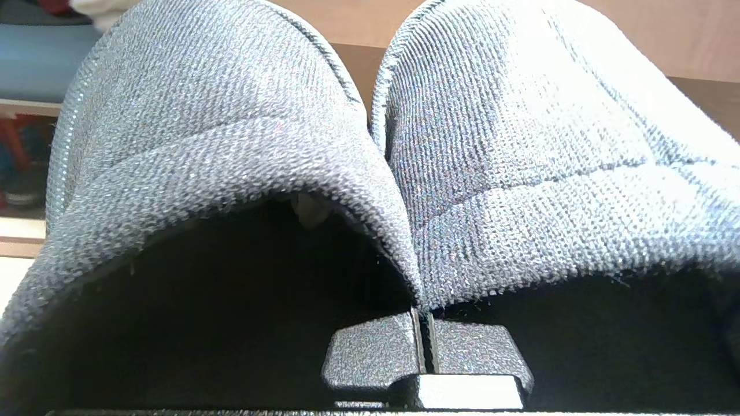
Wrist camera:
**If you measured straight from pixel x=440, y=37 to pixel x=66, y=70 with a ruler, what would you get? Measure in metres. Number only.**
0.895

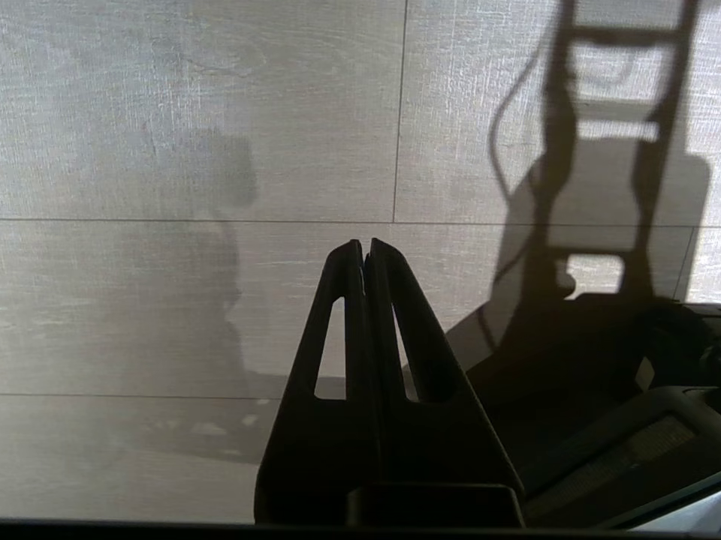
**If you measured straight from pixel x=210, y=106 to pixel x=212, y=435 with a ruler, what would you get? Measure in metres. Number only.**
0.349

